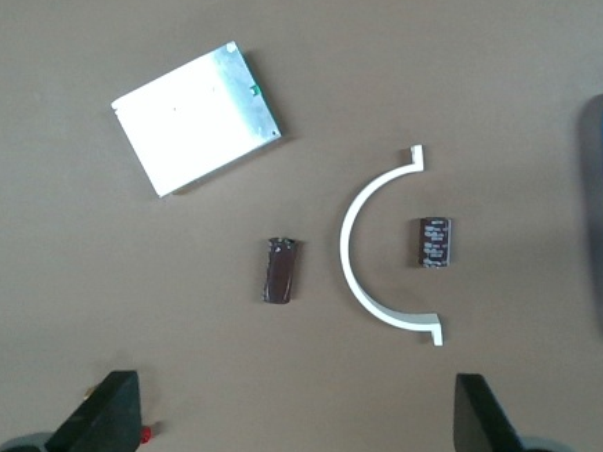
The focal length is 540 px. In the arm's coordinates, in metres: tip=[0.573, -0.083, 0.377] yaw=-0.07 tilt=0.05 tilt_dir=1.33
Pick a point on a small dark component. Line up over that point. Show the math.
Small dark component: pixel (281, 249)
Where the gripper would land: (318, 247)
Gap right in the picture ≈ -0.035 m
Gap up in the picture ≈ 0.002 m
Picture right, in the arm's axes = (cos(yaw), sin(yaw)) = (cos(-0.07), sin(-0.07)) = (0.998, -0.070)
Picture up, in the arm's axes = (-sin(yaw), cos(yaw)) = (0.070, 0.998)
Move = gap right × picture right + gap up × picture up = -0.035 × (0.998, -0.070) + 0.002 × (0.070, 0.998) = (-0.035, 0.004) m
Goal = tip + move = (0.573, -0.083) + (-0.035, 0.004) = (0.538, -0.079) m
Length of the move = √((-0.035)² + 0.004²) = 0.035 m
Lined up before the move (within 0.02 m)? 0.035 ≥ 0.02, so no
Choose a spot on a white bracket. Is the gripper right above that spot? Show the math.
White bracket: pixel (414, 322)
Where the gripper would land: (318, 247)
Gap right in the picture ≈ 0.095 m
Gap up in the picture ≈ -0.076 m
Picture right, in the arm's axes = (cos(yaw), sin(yaw)) = (cos(-0.07), sin(-0.07)) = (0.998, -0.070)
Picture up, in the arm's axes = (-sin(yaw), cos(yaw)) = (0.070, 0.998)
Move = gap right × picture right + gap up × picture up = 0.095 × (0.998, -0.070) + (-0.076) × (0.070, 0.998) = (0.089, -0.082) m
Goal = tip + move = (0.573, -0.083) + (0.089, -0.082) = (0.662, -0.165) m
Length of the move = √(0.089² + (-0.082)²) = 0.121 m
Lined up (within 0.02 m)? 0.121 ≥ 0.02, so no
